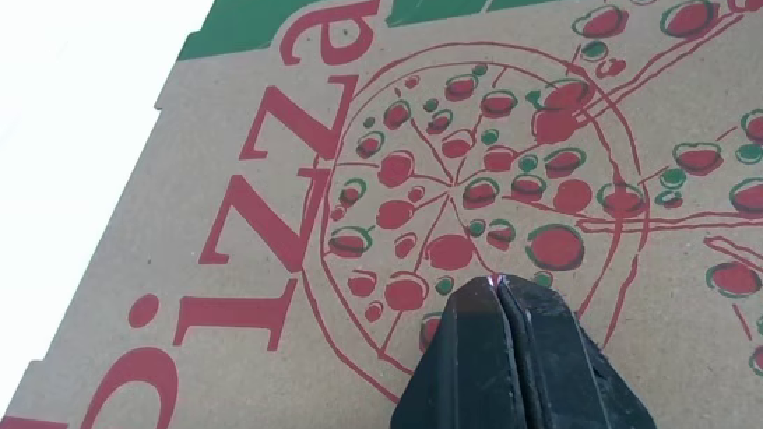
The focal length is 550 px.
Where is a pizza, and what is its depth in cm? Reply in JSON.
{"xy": [470, 175], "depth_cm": 12.1}
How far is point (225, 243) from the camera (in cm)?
13.5
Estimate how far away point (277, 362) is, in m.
0.112
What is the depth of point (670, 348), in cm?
9.0
